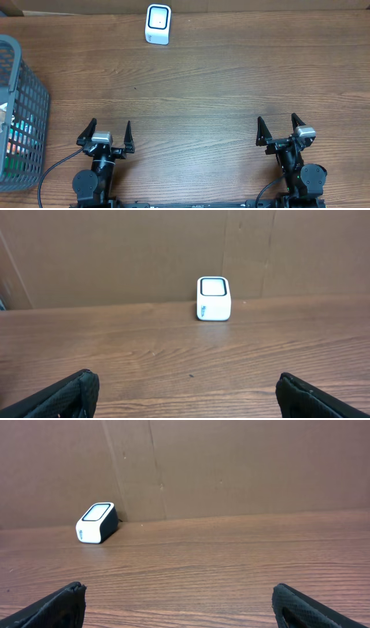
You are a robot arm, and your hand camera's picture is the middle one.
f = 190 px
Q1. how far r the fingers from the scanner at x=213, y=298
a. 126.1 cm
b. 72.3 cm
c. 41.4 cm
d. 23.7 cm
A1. c. 41.4 cm

